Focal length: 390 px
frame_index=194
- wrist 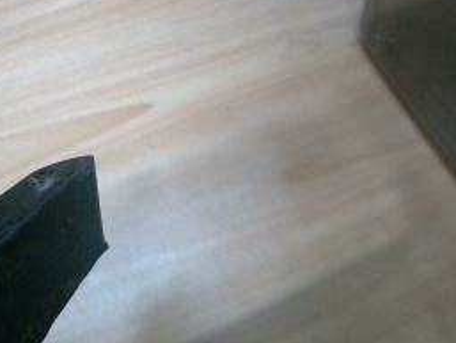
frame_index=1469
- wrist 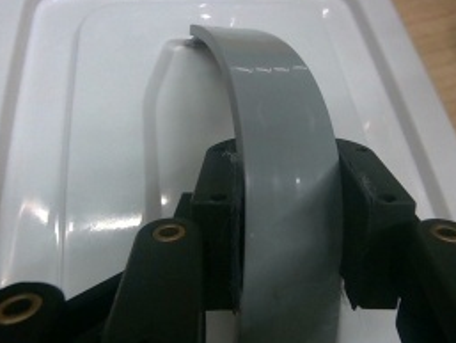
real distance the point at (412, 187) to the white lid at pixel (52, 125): 135 millimeters
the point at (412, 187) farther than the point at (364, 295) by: 64 millimeters
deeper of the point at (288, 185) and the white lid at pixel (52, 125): the white lid at pixel (52, 125)
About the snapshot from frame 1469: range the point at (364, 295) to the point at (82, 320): 52 millimeters
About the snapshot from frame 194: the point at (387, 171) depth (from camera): 145 millimeters
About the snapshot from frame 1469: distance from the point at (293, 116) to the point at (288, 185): 18 millimeters
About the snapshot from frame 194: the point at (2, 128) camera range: 157 millimeters
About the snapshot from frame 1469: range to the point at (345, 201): 82 millimeters
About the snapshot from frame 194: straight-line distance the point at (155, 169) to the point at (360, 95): 93 millimeters
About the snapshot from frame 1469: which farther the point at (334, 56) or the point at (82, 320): the point at (334, 56)
